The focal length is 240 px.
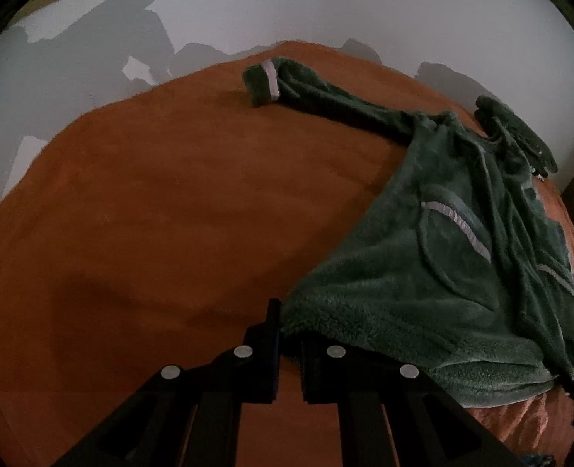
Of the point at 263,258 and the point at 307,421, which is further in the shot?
the point at 263,258

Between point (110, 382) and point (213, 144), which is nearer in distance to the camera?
point (110, 382)

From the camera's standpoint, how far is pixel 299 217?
218 millimetres

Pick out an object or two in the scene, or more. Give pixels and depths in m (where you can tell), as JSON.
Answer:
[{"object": "pockets", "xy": [456, 223]}, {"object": "white wall", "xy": [367, 15]}, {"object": "green robe", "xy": [456, 266]}, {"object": "orange blanket", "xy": [166, 212], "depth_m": 0.208}]

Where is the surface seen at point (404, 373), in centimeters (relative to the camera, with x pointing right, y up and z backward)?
(3.9, -4.6, -6.1)

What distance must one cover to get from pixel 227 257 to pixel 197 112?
29.3 centimetres

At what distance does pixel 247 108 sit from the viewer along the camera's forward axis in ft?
1.171

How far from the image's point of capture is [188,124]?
1.041 feet

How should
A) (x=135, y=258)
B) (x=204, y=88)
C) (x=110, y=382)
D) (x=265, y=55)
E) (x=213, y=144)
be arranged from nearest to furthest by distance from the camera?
(x=110, y=382) → (x=135, y=258) → (x=213, y=144) → (x=204, y=88) → (x=265, y=55)

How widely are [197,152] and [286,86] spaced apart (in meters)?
0.191

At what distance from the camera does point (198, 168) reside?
251 millimetres

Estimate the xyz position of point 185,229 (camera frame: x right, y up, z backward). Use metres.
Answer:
(-0.090, 0.004, -0.198)

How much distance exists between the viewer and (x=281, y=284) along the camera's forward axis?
0.575ft

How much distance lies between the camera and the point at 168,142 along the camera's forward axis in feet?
0.931

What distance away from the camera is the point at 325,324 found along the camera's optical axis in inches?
3.90

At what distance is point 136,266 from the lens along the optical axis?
0.169 meters

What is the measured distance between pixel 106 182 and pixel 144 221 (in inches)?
4.06

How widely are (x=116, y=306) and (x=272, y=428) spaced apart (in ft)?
0.471
